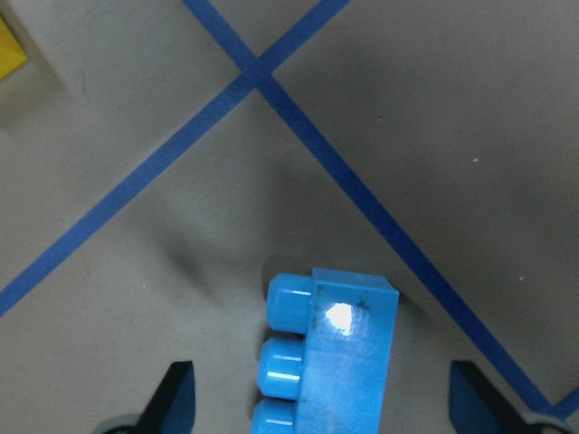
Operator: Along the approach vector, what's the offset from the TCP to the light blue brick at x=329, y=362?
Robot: Something like 1.0 inches.
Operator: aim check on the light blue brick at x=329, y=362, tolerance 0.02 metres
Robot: yes
